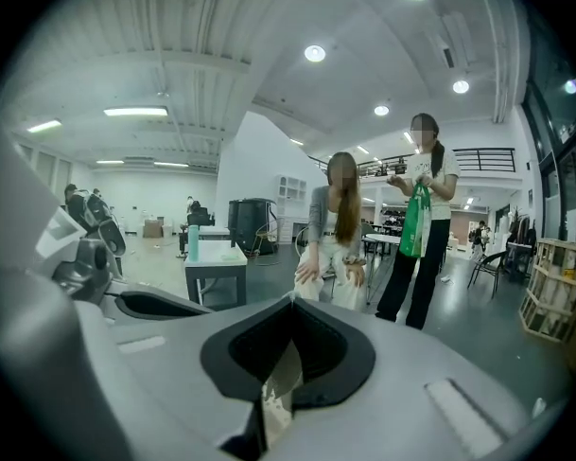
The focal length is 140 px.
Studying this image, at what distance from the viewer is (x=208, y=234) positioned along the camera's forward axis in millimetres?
1868

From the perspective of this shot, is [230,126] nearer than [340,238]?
No

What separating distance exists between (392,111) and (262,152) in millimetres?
4681

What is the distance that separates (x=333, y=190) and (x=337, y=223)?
0.756ft

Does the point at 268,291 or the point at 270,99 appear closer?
the point at 268,291

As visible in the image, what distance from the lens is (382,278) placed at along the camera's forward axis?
176.3 centimetres

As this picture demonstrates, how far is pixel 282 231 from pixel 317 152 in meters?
4.737

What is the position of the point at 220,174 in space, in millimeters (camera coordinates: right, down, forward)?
(-1348, -1107, 2599)

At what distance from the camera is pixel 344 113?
4256 mm

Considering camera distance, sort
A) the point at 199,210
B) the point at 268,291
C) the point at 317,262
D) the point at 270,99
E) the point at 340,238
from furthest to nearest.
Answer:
the point at 270,99 → the point at 199,210 → the point at 268,291 → the point at 340,238 → the point at 317,262

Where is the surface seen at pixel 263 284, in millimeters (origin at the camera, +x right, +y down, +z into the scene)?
(-286, 622, 1579)

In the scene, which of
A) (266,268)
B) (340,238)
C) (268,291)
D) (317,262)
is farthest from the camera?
(266,268)

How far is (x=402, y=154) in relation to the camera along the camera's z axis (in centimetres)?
416.3

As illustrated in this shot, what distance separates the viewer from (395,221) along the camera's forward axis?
4456 mm

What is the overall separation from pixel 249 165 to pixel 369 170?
4.999 m

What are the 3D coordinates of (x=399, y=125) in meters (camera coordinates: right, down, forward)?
(4.006, -3.813, 3.569)

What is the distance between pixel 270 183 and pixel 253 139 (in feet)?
3.987

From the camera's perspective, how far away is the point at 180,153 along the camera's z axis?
3569 mm

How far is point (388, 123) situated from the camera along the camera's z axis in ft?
12.375

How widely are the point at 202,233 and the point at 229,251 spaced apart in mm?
1053

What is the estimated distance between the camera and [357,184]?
0.847 metres

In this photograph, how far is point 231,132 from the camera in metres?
2.416

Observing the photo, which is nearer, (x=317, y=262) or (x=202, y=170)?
(x=317, y=262)
